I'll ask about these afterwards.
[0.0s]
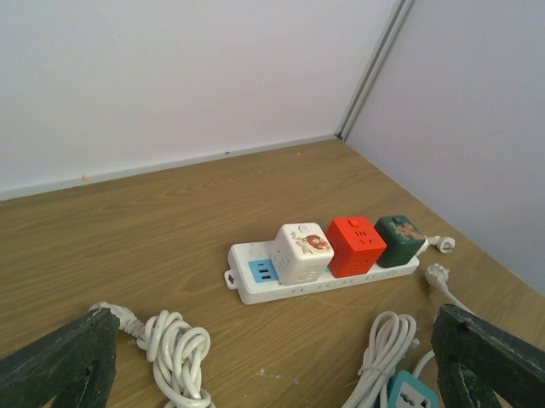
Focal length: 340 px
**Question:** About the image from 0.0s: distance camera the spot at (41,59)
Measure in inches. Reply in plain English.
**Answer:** Looks like 14.9 inches.

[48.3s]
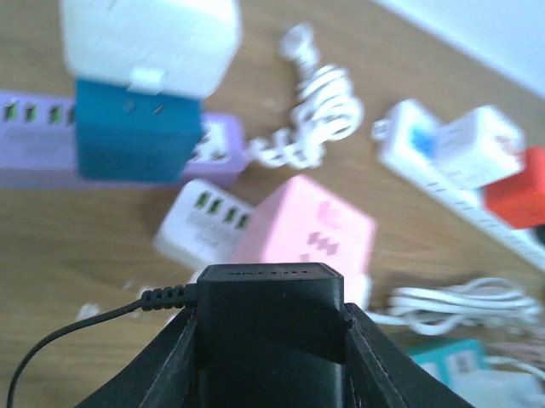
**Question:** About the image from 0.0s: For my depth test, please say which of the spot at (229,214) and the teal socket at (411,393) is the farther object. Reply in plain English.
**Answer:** Farther: the spot at (229,214)

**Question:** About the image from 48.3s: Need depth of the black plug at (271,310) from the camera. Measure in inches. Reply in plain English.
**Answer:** Depth: 3.0 inches.

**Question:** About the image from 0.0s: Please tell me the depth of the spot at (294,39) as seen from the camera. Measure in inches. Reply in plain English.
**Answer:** Maybe 23.7 inches.

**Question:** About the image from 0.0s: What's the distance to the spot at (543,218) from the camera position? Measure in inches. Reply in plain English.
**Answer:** The spot at (543,218) sits about 24.9 inches away.

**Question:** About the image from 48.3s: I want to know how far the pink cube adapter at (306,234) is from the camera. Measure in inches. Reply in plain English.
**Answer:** It's about 6.9 inches away.

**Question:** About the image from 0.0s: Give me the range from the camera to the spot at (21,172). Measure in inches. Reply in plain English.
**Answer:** 17.8 inches.

